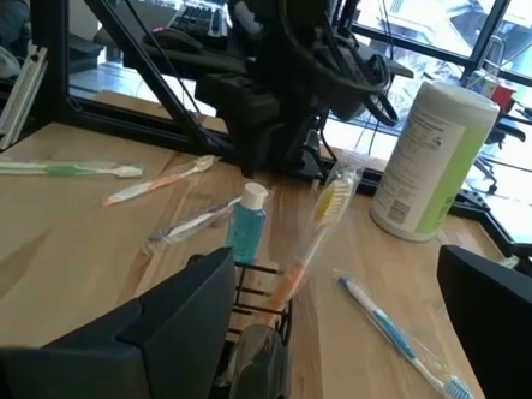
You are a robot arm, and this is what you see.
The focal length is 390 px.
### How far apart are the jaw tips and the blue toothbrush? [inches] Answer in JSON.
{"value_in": 11.9}

